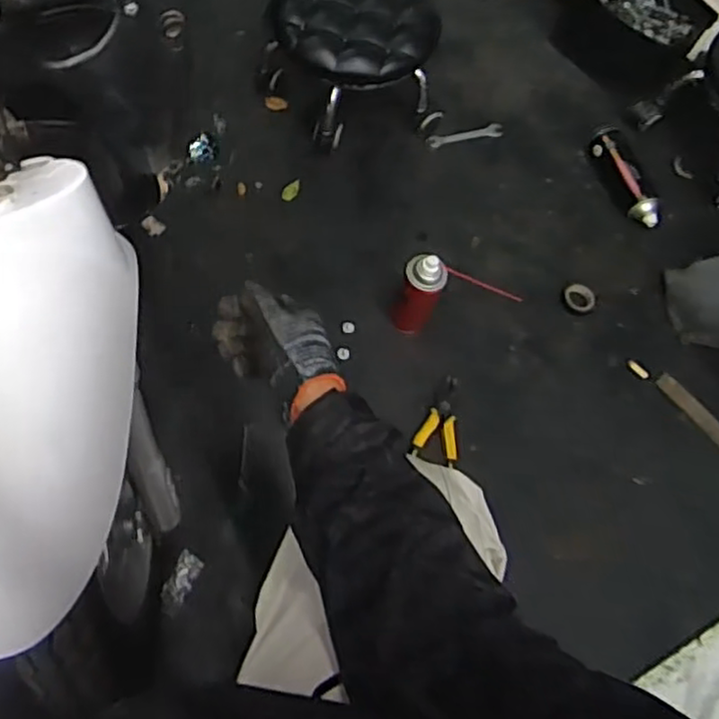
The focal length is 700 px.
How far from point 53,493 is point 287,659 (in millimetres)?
230

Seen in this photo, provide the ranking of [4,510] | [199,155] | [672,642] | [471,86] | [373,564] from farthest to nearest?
[471,86] → [199,155] → [672,642] → [373,564] → [4,510]

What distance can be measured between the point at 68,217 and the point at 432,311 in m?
0.690

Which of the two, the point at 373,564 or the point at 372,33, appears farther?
the point at 372,33

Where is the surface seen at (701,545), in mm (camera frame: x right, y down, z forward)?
(458, 244, 1067)

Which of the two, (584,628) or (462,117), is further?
(462,117)

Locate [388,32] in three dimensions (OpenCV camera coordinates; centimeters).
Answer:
(4.8, -52.8, 107.8)

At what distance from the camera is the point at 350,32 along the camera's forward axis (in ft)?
3.571

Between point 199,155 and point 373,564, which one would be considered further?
point 199,155

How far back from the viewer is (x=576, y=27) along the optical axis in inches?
51.93

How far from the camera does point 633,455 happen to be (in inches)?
42.88

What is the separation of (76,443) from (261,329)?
0.176m

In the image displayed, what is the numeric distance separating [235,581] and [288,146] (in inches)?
27.55

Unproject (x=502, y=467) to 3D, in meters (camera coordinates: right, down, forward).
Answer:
(0.201, 0.150, 1.077)

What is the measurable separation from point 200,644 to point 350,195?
707mm

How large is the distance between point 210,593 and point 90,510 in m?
0.450

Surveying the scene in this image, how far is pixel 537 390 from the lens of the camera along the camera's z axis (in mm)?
1097

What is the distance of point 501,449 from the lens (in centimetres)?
108.2

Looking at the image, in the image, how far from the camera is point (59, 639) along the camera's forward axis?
0.589m

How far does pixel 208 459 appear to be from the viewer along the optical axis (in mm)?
972

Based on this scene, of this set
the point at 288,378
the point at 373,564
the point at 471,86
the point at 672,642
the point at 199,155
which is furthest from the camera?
the point at 471,86

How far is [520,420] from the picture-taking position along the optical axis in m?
1.084

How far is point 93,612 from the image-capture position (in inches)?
24.02
